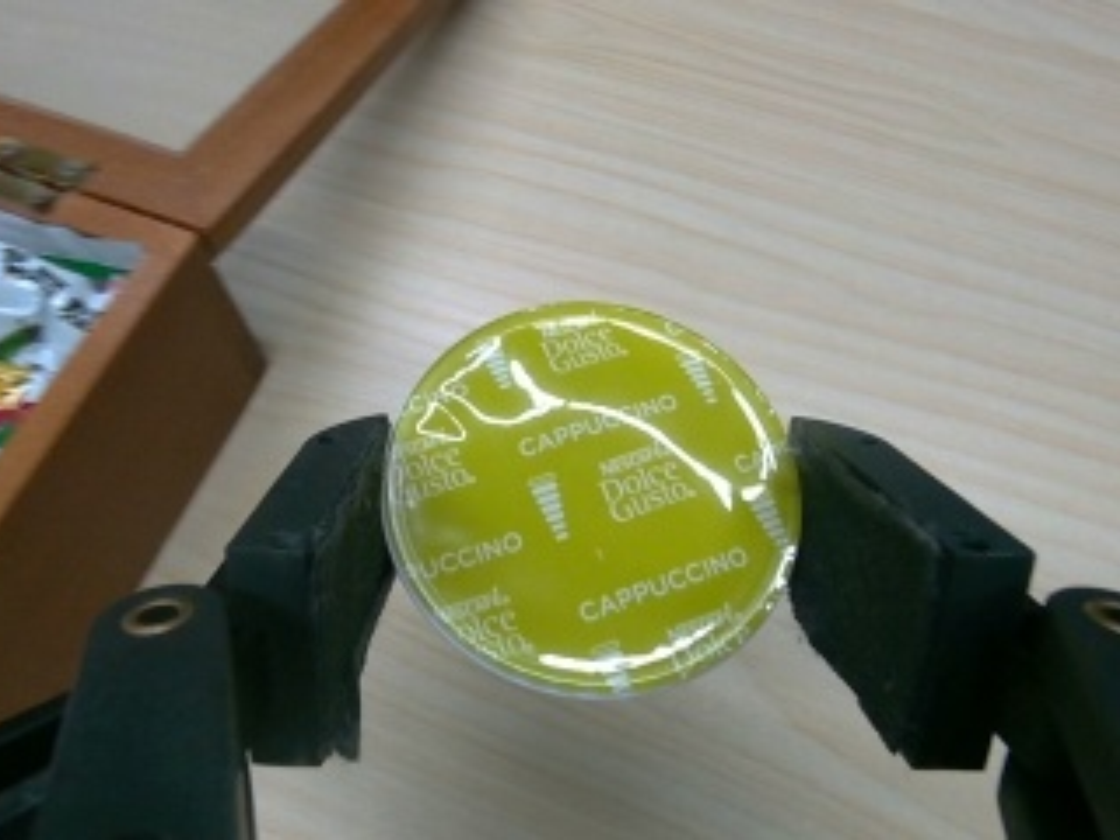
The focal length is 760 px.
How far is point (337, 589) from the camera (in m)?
0.073
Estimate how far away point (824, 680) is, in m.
0.161
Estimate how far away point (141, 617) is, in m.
0.064
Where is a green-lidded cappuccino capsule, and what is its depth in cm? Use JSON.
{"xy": [589, 495], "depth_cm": 8.0}
